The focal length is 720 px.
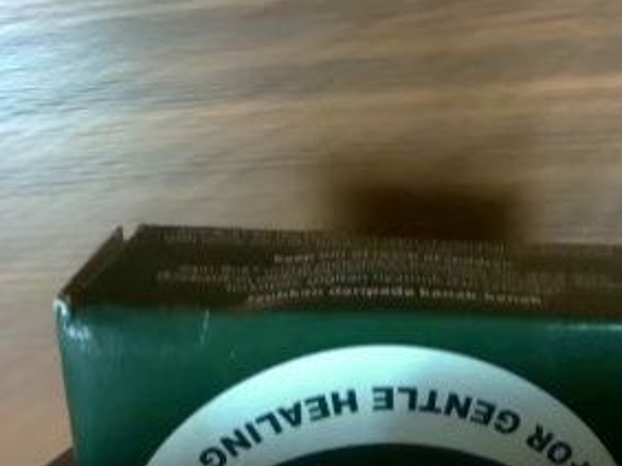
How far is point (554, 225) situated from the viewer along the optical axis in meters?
0.105

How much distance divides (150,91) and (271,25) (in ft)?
0.072

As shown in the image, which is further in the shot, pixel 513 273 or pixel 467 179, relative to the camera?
pixel 467 179

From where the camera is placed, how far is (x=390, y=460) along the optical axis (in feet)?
0.237

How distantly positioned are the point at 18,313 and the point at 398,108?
76 millimetres

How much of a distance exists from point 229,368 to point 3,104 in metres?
0.071

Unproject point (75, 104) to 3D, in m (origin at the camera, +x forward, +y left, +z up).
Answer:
(0.115, 0.036, 0.020)

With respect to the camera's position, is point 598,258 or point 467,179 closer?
point 598,258

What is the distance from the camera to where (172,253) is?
0.265ft

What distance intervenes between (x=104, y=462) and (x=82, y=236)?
0.184ft

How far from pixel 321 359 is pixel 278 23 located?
55mm

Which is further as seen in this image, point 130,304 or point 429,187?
point 429,187

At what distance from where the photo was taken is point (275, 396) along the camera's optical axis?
7.1 centimetres

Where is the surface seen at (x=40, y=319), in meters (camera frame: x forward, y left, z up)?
(0.131, 0.046, -0.015)

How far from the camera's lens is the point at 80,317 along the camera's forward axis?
0.071 m

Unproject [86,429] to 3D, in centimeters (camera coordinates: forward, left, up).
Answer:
(7.4, 2.2, -1.9)

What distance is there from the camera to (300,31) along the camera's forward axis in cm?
10.4

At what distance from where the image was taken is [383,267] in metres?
0.078

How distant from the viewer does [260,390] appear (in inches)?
2.78

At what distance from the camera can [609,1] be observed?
9.3cm
